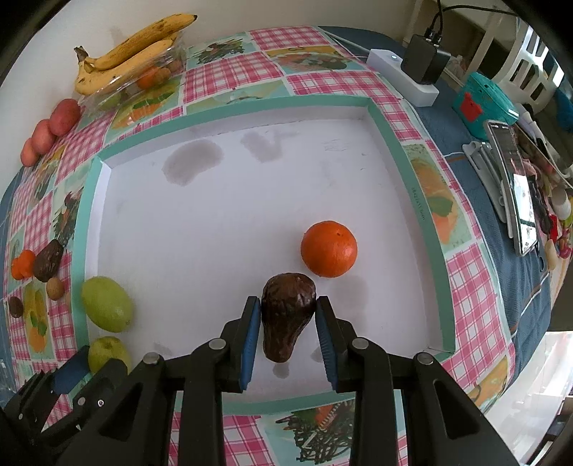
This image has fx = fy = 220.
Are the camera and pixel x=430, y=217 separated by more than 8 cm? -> yes
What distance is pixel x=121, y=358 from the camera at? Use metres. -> Approximately 0.115 m.
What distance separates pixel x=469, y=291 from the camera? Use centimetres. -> 14.5 cm from the camera.
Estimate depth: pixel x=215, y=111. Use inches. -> About 6.5 in.
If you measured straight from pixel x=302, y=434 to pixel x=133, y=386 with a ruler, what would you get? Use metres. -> Close to 0.131 m.
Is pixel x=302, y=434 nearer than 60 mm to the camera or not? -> no
